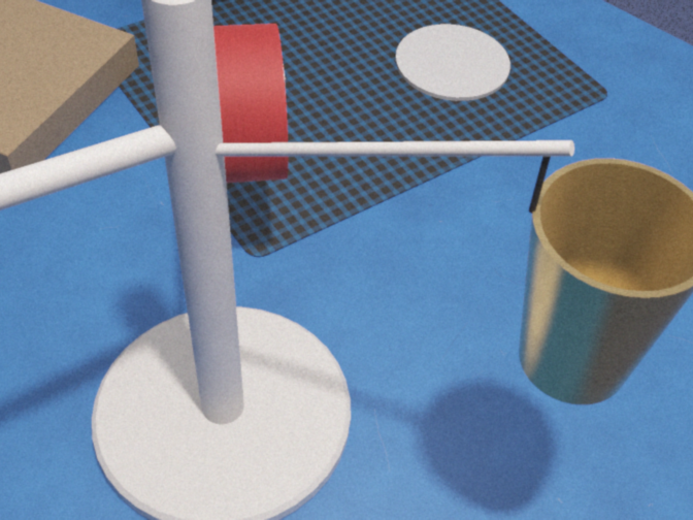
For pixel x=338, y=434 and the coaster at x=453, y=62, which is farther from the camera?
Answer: the coaster at x=453, y=62
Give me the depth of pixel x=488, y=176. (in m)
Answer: ~0.765 meters
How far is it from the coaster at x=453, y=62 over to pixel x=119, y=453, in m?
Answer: ~0.455 meters
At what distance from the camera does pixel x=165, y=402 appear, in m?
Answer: ~0.606 meters
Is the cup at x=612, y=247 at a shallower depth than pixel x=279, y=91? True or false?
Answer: true
